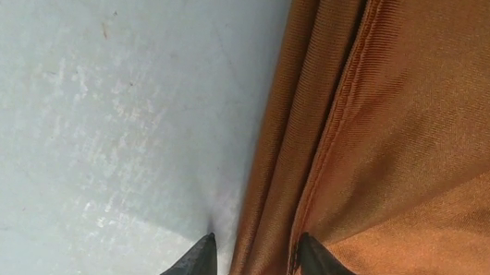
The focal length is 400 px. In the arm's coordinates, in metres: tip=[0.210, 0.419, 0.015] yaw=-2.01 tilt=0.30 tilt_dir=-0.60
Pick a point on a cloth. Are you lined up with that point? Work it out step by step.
Cloth: at (453, 156)
Spot straight below the gripper: (258, 242)
Gap right in the picture ≈ 0.061 m
Gap up in the picture ≈ 0.039 m
Picture right, in the arm's axes = (cos(yaw), sin(yaw)) = (cos(-2.01), sin(-2.01)) = (-0.425, -0.905)
Picture up, in the arm's axes = (-sin(yaw), cos(yaw)) = (0.905, -0.425)
Move = gap right * picture right + gap up * picture up = 0.061 * (-0.425, -0.905) + 0.039 * (0.905, -0.425) = (0.009, -0.072) m
New position = tip + move = (0.210, 0.419) + (0.009, -0.072) = (0.219, 0.347) m
Length of the move = sqrt(0.009^2 + (-0.072)^2) = 0.073 m
Lined up (within 0.02 m)? 0.073 >= 0.02, so no
